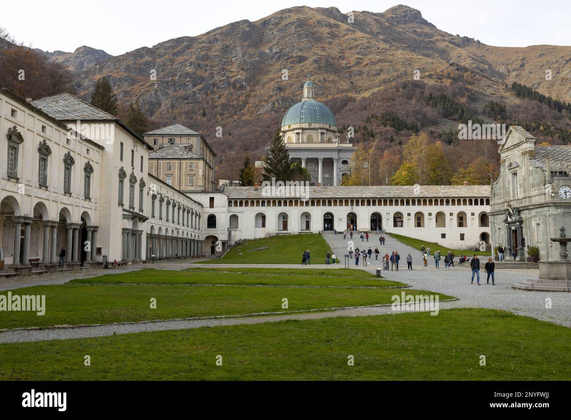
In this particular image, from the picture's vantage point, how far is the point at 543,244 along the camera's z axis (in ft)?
169

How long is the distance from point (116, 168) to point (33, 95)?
2986cm

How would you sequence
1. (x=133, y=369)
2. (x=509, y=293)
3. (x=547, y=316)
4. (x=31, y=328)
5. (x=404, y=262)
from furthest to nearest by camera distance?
(x=404, y=262) → (x=509, y=293) → (x=547, y=316) → (x=31, y=328) → (x=133, y=369)

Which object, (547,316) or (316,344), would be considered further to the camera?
(547,316)

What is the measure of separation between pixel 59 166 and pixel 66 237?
768 cm

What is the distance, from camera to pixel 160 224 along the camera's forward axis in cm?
6138

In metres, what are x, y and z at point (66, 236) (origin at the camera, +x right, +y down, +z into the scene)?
(-17.78, 2.12, 42.34)

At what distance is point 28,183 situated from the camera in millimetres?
32812

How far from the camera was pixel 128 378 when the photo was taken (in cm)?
816

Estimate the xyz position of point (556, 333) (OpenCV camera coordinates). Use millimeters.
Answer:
(6557, 2983, 12625)

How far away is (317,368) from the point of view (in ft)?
29.3

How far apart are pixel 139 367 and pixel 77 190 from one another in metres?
34.1

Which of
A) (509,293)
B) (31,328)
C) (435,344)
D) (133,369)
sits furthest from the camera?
(509,293)

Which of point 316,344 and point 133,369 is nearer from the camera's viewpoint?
point 133,369

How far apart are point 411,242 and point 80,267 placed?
51105 millimetres

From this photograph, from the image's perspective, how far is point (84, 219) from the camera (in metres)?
42.7

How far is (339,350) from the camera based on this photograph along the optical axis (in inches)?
410

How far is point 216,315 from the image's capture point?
612 inches

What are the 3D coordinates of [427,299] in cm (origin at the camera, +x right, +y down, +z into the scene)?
(554, 351, 2039)

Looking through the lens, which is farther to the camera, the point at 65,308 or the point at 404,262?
the point at 404,262

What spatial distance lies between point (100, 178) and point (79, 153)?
4672 mm

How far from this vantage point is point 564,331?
1298 centimetres

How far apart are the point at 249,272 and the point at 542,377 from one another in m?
30.0
